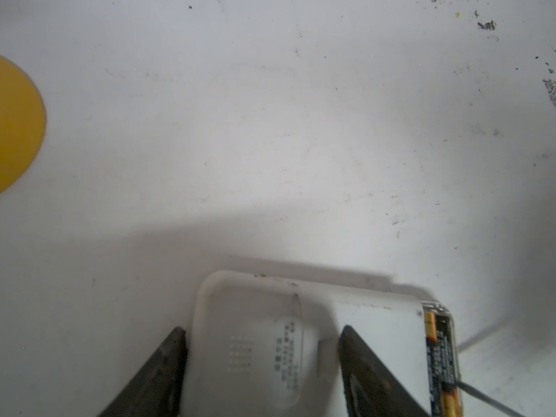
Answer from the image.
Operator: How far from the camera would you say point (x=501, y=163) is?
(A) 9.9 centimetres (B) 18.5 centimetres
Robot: (B)
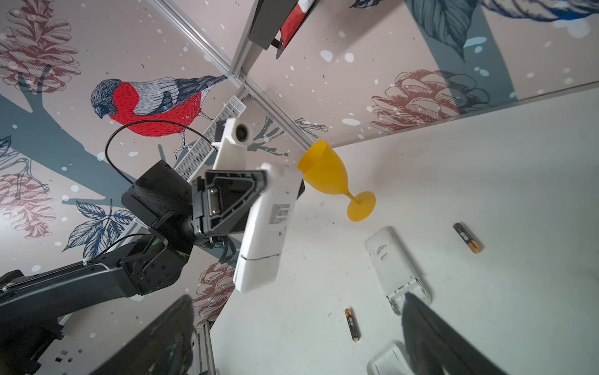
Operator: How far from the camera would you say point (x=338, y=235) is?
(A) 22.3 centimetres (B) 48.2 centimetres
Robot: (B)
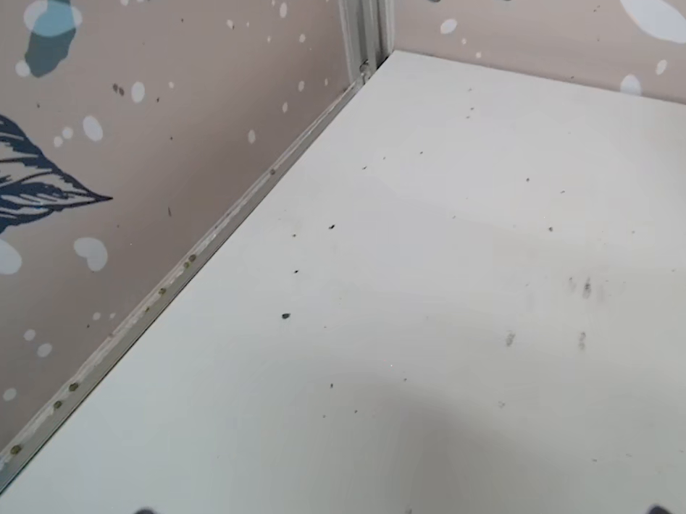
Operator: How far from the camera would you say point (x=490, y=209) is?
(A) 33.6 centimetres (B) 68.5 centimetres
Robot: (A)
